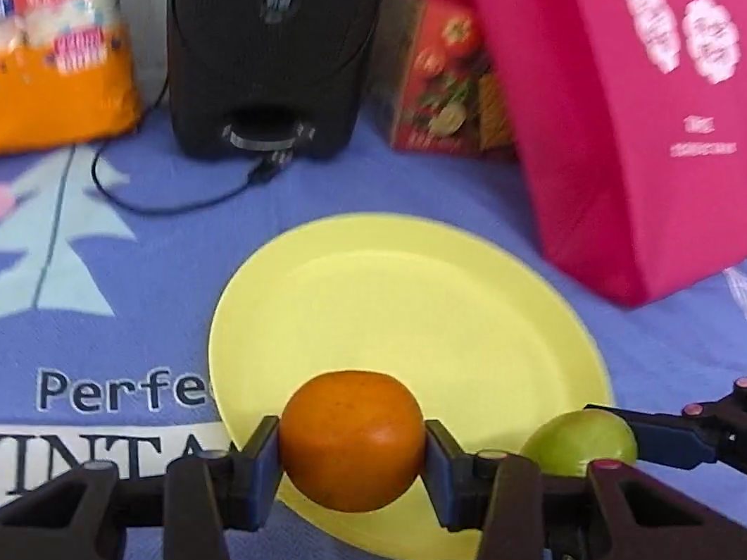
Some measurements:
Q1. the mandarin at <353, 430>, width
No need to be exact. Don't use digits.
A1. Four centimetres

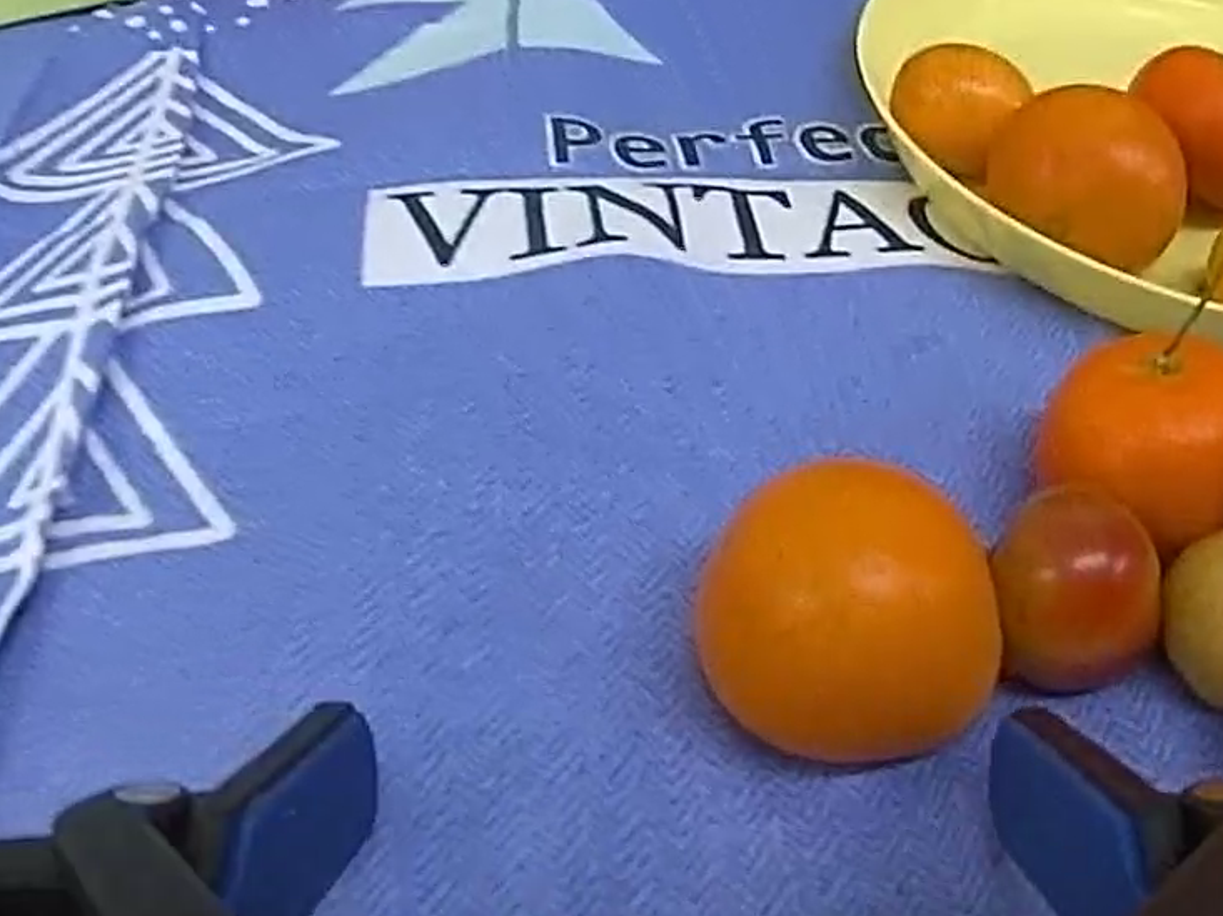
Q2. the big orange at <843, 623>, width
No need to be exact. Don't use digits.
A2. Four centimetres

